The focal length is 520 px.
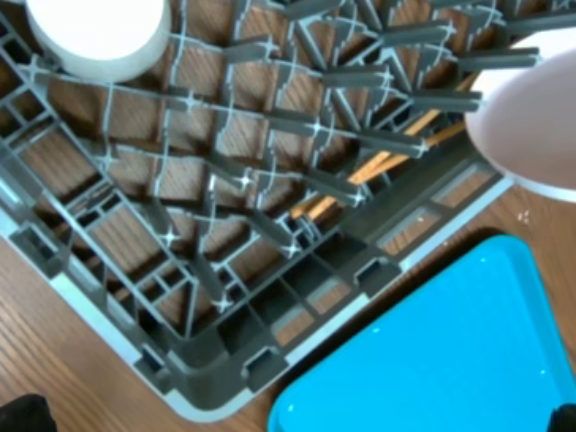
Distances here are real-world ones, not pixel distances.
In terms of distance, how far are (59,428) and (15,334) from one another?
0.273ft

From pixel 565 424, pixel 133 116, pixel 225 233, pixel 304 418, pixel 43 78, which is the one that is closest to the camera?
pixel 565 424

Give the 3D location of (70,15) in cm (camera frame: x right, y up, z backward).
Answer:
(-9.2, 8.5, -22.3)

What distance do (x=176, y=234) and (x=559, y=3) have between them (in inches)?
14.29

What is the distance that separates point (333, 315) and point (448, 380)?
0.249 metres

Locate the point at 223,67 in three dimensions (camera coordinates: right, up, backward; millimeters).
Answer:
(-44, 102, -362)

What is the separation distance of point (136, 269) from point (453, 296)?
29.3 centimetres

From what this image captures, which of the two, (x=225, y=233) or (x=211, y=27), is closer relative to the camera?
(x=211, y=27)

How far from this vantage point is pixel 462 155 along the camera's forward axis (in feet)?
1.279

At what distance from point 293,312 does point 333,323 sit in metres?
0.037

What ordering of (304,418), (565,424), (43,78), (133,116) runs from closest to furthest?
(565,424)
(43,78)
(133,116)
(304,418)

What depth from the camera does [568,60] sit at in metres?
0.376

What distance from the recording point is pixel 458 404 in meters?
0.522

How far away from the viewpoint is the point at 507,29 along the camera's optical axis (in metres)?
0.409

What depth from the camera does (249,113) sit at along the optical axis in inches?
14.56

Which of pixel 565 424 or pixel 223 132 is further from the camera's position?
pixel 223 132

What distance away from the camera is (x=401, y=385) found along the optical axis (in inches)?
19.24

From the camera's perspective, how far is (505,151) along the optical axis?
34.1 centimetres

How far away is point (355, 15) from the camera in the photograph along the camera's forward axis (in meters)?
0.354

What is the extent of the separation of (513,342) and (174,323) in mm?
356

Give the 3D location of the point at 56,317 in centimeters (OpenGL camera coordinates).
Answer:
(-16.4, -7.2, -36.3)

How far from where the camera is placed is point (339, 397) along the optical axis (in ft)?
1.528

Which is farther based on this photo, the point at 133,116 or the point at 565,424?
the point at 133,116
